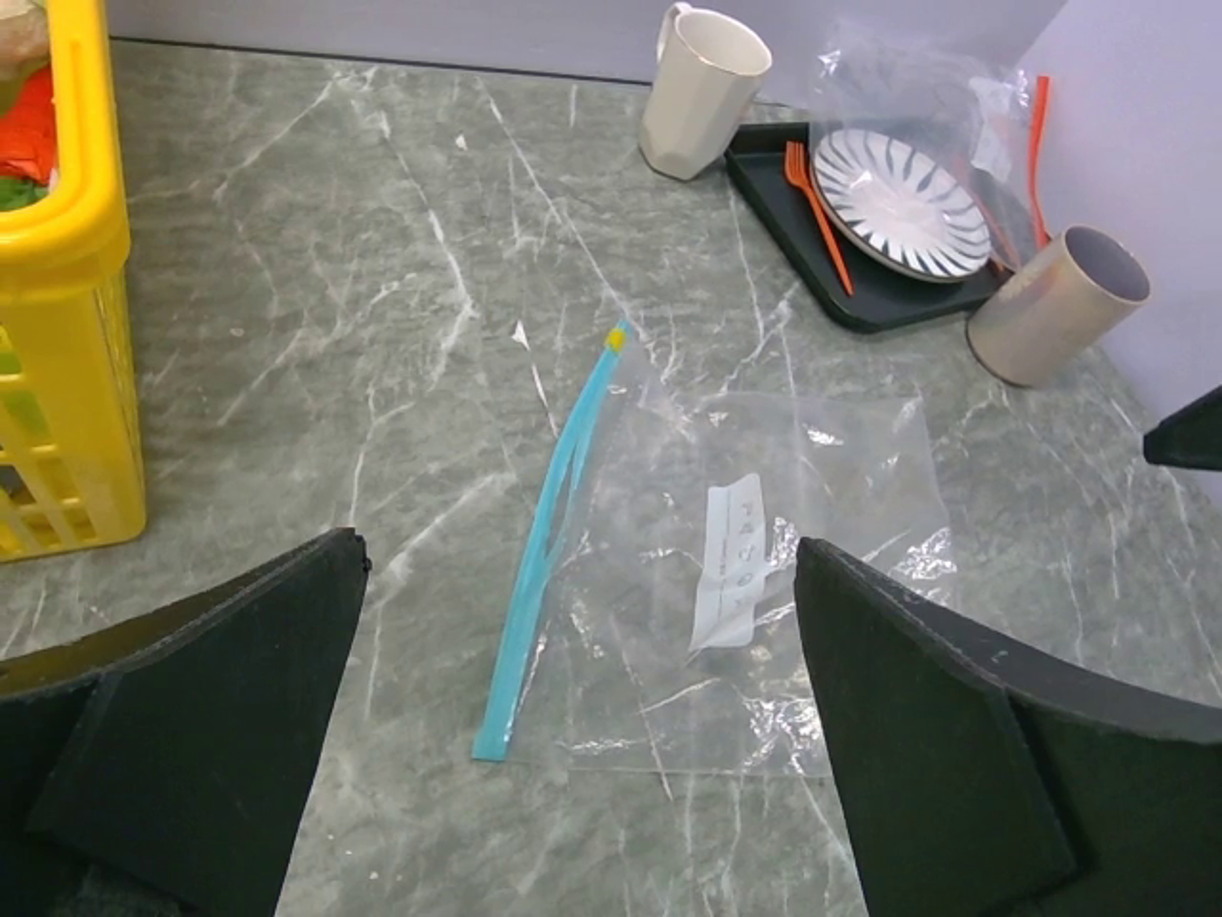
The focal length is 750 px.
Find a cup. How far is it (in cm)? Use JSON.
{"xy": [715, 62], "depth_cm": 61.0}
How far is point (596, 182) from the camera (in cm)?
62.7
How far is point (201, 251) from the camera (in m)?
0.47
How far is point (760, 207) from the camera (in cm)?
66.0
